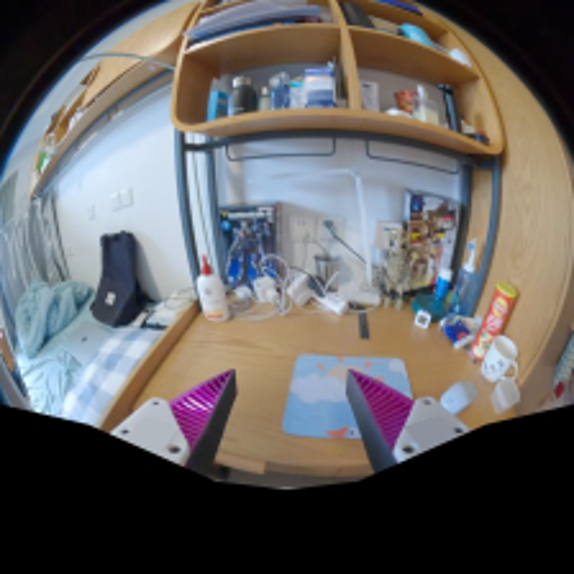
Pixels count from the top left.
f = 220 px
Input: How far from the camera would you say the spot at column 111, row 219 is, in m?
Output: 0.851 metres
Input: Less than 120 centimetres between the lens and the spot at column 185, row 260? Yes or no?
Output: yes
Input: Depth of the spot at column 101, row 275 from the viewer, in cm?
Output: 94.2 centimetres
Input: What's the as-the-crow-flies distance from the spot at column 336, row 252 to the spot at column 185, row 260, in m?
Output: 0.625 metres
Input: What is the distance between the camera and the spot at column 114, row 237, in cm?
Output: 86.1 centimetres
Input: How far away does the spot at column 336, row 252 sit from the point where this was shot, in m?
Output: 0.751 metres
